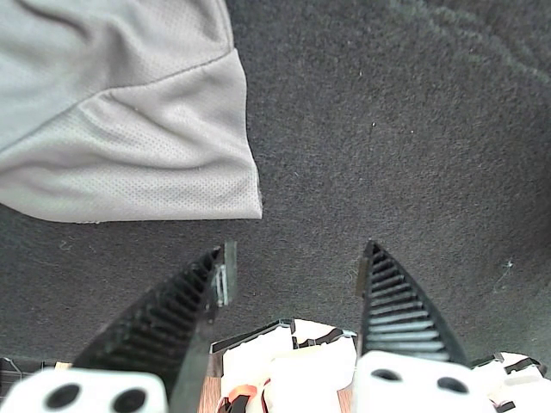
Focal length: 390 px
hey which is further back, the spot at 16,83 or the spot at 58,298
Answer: spot at 58,298
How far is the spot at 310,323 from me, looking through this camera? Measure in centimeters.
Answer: 30.0
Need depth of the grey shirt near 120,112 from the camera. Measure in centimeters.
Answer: 14.9
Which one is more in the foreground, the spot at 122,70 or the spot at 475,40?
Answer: spot at 122,70
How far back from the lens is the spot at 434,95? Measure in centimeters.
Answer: 18.7
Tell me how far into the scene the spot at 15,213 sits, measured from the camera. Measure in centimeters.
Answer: 19.5
